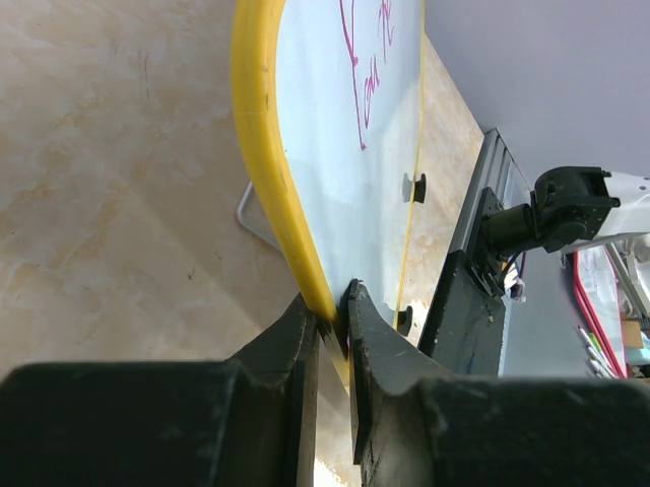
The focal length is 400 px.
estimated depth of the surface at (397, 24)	8.1 inches
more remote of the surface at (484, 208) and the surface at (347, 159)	The surface at (484, 208)
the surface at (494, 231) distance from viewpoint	20.9 inches
